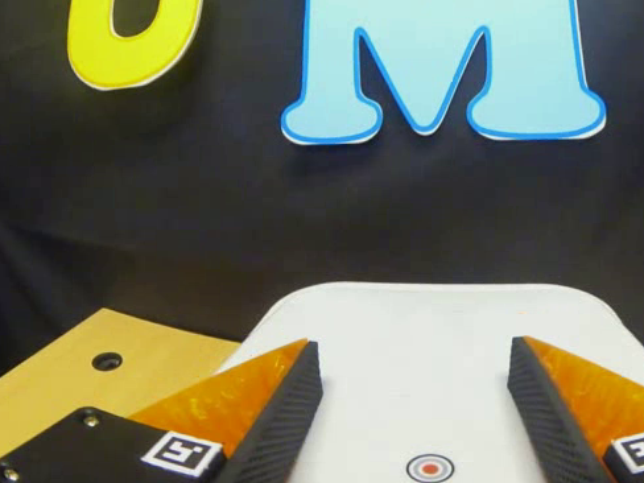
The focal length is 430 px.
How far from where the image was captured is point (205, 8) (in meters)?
0.421

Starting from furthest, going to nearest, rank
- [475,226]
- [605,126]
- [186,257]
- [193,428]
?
[186,257] → [475,226] → [605,126] → [193,428]

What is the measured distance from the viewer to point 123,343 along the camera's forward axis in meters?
0.664

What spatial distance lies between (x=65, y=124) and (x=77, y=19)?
18.3 centimetres

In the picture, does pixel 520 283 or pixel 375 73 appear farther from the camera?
pixel 520 283

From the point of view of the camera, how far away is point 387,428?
5.74 inches

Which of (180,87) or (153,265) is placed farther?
(153,265)

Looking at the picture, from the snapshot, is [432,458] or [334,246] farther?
[334,246]

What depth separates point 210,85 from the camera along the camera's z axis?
1.506 feet

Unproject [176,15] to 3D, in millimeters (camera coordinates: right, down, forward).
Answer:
(-196, -295, 424)

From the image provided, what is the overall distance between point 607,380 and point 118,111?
608mm

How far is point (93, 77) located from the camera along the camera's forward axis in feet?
1.617

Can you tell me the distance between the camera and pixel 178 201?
54.6 cm

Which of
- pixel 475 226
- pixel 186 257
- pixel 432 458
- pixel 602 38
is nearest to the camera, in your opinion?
pixel 432 458

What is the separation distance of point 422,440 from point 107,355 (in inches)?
25.70

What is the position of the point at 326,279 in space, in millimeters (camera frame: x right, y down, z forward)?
(5, 54, 533)

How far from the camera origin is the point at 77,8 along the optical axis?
46.6cm

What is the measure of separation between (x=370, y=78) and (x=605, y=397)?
1.251 ft

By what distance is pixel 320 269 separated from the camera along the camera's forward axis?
1.734 feet

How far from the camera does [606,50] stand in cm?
30.9

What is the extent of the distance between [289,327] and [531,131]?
310 millimetres

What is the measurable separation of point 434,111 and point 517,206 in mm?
151

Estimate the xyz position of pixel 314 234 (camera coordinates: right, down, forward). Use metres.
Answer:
(-0.009, -0.009, 0.504)
